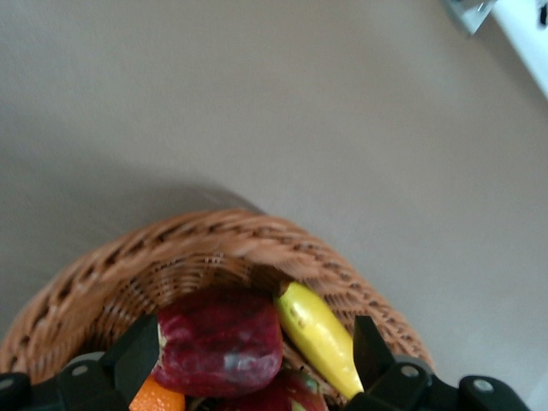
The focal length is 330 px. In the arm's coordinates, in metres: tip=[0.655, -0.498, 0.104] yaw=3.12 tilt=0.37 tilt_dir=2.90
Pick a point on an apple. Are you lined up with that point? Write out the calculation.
Apple: at (220, 343)
Going straight down, the gripper lands at: (230, 291)
Gap right in the image ≈ -0.013 m
Gap up in the image ≈ -0.020 m
Image right, in the arm's axes = (cos(yaw), sin(yaw)) = (cos(3.12), sin(3.12)) = (-1.000, 0.022)
Image up, in the arm's axes = (-sin(yaw), cos(yaw)) = (-0.022, -1.000)
Move = gap right × image right + gap up × image up = -0.013 × (-1.000, 0.022) + (-0.020) × (-0.022, -1.000) = (0.013, 0.020) m
Goal = tip + move = (0.655, -0.498) + (0.013, 0.020) = (0.668, -0.478) m
Distance to move = √(0.013² + 0.020²) = 0.024 m
Lined up (within 0.02 m)? 0.024 ≥ 0.02, so no
